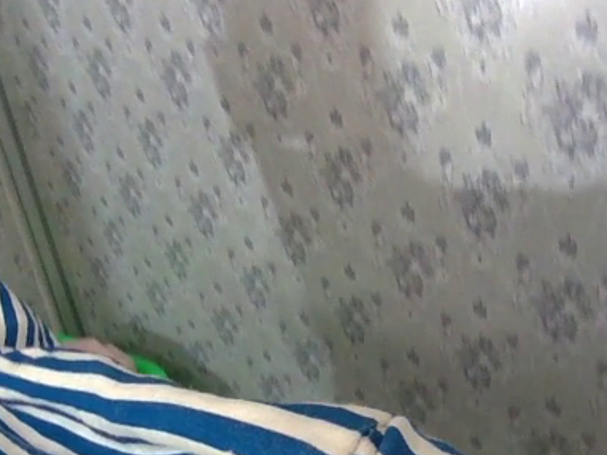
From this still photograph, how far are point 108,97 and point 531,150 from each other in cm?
43.2

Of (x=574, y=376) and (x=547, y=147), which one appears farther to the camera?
(x=574, y=376)

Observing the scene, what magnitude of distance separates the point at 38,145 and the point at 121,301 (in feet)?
0.700

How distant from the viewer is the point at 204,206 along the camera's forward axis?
23.75 inches

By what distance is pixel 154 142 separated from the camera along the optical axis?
0.614m

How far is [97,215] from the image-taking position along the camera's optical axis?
2.445 feet

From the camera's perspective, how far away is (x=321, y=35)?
43.7 centimetres

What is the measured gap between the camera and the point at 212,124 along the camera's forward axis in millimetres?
548

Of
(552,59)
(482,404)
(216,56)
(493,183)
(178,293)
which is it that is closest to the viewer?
(552,59)

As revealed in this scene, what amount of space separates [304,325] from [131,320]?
1.033ft

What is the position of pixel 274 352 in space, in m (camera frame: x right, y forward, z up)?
(-0.029, 0.623, -0.126)

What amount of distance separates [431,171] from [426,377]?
180 mm

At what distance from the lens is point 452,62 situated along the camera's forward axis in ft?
1.253

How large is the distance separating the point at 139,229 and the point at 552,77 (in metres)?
0.485

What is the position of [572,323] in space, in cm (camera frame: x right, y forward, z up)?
(17.7, 39.5, -6.3)

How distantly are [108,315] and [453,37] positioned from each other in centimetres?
62.4

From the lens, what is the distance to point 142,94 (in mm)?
597

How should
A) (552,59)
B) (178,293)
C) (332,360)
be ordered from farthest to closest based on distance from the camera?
1. (178,293)
2. (332,360)
3. (552,59)

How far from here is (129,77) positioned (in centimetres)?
59.9

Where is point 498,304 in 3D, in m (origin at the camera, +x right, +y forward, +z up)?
(0.137, 0.427, -0.054)

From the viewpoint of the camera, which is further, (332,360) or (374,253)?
(332,360)

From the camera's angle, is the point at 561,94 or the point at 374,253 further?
the point at 374,253

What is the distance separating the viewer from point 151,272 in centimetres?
71.6
